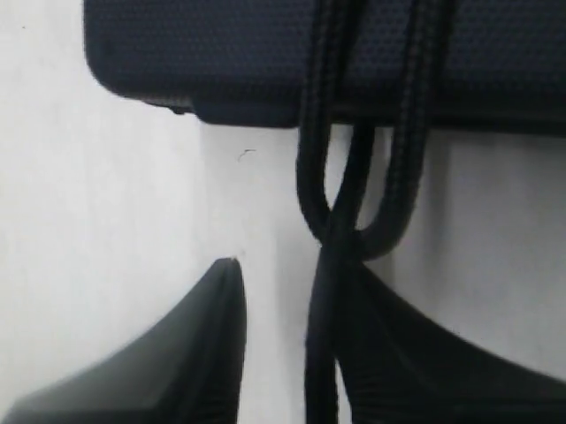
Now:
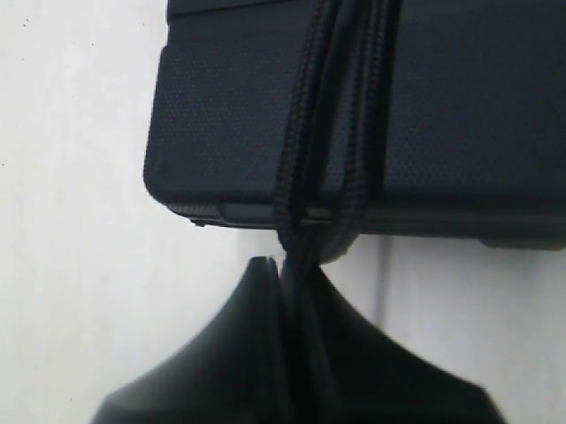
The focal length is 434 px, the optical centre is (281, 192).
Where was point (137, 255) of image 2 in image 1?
[101, 311]
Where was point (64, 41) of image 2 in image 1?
out of view
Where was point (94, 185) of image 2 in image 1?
[37, 216]
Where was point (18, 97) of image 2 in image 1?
out of view
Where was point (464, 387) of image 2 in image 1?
on the gripper
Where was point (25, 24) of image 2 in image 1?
out of view
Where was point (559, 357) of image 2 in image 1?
out of view
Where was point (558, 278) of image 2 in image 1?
out of view
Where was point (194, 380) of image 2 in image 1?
on the gripper
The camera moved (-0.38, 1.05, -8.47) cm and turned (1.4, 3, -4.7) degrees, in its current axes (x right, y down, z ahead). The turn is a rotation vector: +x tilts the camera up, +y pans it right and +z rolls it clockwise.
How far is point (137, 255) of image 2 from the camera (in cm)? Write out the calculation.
In image 1: (101, 311)
Lens distortion: small
With the camera's turn undone = (101, 311) rotated by (-1.4, -3, 4.7) degrees = (62, 309)
Disparity in x = 62 − 137 = -75 px
Pixels from centre = 62 − 281 = -219 px
Depth = (focal length × move right − pixels from centre × move ahead) / disparity = (434 × (-0.38) − (-219) × (-8.47)) / (-75) = (-164.92 − 1854.93) / (-75) = -2019.85 / (-75) = 26.9 cm
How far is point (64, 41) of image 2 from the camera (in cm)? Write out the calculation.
In image 1: out of view, so can't triangulate
Depth by eye ≈ 29.2 cm
